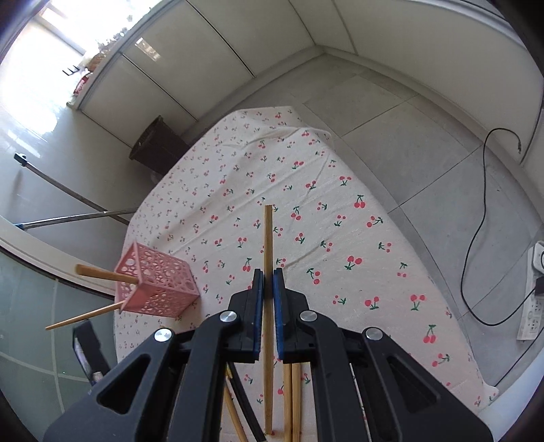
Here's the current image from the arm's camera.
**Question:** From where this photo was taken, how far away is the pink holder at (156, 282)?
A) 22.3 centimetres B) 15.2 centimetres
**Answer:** A) 22.3 centimetres

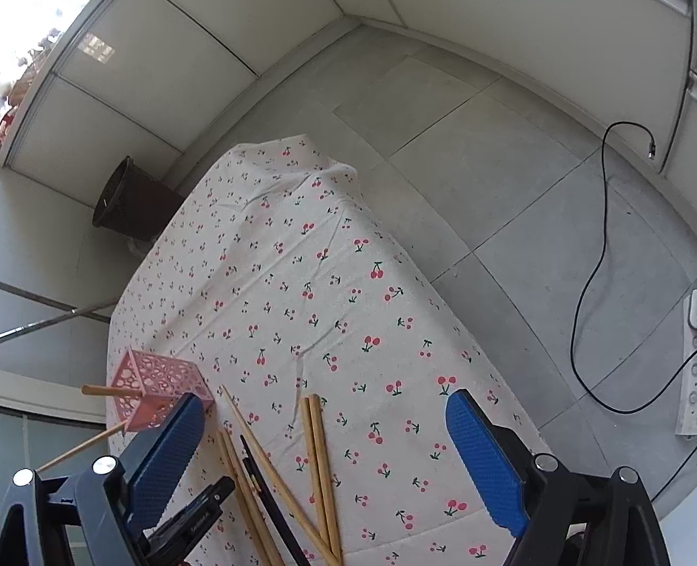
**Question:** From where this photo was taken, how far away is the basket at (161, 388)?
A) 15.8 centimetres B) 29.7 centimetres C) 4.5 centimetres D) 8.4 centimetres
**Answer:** B) 29.7 centimetres

